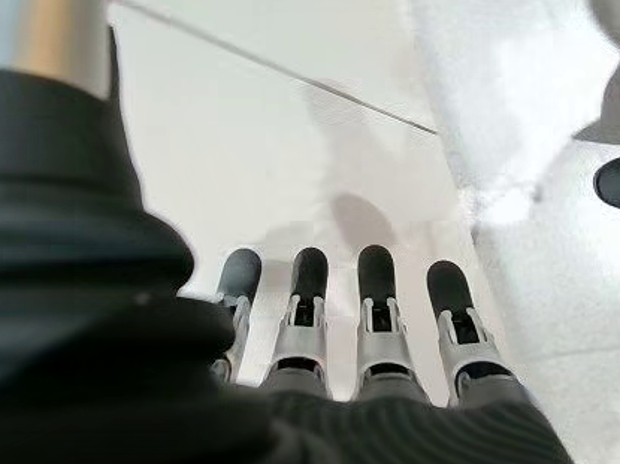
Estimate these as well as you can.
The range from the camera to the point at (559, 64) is 21.0 inches.
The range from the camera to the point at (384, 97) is 15.6 inches.
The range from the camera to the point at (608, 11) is 20.0 inches.
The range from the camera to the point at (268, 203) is 8.2 inches.
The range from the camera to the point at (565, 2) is 20.6 inches.
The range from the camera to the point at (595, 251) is 21.1 inches.
